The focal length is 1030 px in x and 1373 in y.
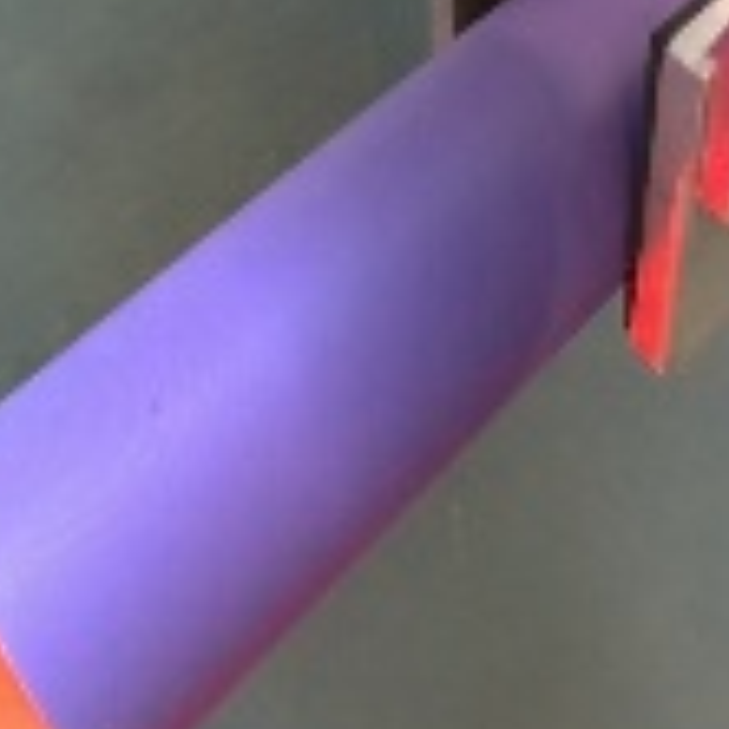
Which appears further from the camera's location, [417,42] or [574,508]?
[417,42]

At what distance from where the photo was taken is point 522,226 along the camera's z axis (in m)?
0.119

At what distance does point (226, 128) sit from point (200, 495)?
28.3cm

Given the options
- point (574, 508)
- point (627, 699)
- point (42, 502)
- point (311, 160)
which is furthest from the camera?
point (574, 508)

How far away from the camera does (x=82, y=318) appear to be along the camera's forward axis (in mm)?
354

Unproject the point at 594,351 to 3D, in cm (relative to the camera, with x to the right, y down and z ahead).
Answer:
(8.6, -0.4, 37.7)

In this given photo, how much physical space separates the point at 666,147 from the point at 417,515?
24.2 centimetres

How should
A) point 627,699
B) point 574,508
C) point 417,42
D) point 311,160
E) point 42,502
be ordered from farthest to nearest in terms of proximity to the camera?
point 417,42
point 574,508
point 627,699
point 311,160
point 42,502

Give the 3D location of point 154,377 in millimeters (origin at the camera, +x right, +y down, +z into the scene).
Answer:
(-20, 1, 106)

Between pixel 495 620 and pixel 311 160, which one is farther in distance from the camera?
pixel 495 620

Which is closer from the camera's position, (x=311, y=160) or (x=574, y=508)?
(x=311, y=160)

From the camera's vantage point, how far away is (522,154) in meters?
0.120

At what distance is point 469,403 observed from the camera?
12.0 centimetres

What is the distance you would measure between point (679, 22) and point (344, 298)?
0.143 feet

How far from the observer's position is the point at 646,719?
306mm

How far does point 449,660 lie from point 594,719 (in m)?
0.047

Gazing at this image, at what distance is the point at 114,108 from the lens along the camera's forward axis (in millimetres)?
358

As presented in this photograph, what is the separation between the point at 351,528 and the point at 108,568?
0.026 metres

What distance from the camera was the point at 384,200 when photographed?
116mm

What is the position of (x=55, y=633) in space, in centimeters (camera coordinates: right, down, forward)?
(-2.8, 1.9, 9.9)

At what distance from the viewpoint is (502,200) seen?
4.64 inches

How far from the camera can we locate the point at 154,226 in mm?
364

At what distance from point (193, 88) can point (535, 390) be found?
14.3cm
